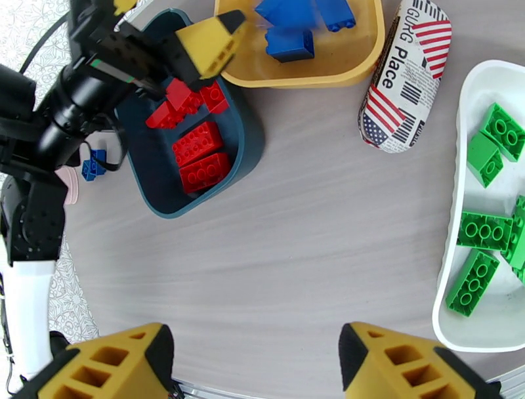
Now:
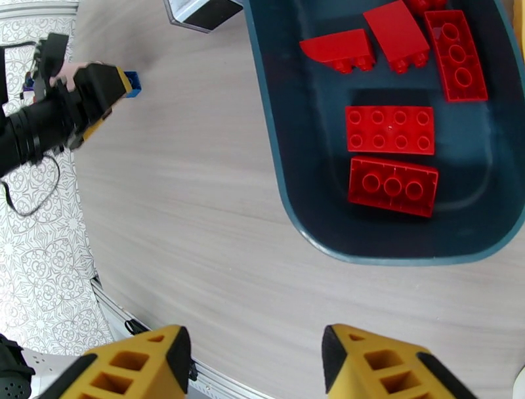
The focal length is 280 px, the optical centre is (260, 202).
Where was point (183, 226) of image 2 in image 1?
[134, 259]
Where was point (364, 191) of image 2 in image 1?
[192, 184]
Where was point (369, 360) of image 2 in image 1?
on the gripper
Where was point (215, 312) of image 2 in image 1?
[168, 319]
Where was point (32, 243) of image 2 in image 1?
[44, 314]
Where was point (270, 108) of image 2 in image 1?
[130, 158]
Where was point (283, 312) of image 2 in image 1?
[199, 297]
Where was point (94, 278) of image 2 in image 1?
hidden
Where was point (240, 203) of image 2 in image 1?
[154, 227]
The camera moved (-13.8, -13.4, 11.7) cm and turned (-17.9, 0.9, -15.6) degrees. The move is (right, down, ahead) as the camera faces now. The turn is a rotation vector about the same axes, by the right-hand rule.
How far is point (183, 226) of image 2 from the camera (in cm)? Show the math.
In image 1: (134, 259)
Lens distortion: too large to triangulate
Depth by eye ≈ 33.2 cm
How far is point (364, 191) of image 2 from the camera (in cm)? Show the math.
In image 1: (192, 184)
Lens distortion: too large to triangulate
Depth by eye ≈ 18.5 cm
